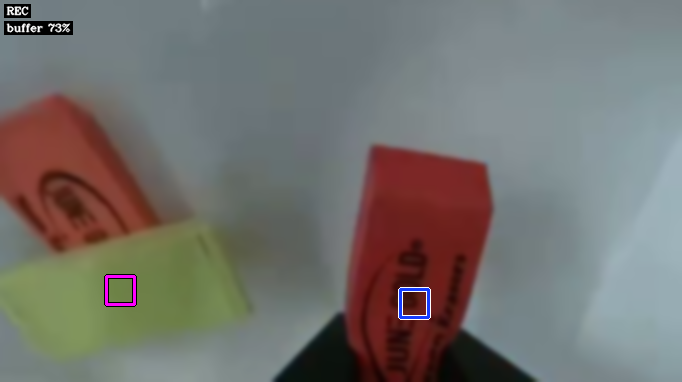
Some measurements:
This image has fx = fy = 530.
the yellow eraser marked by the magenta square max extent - 4.6 centimetres
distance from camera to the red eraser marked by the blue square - 8.0 centimetres
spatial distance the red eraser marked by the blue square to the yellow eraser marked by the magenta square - 5.8 centimetres
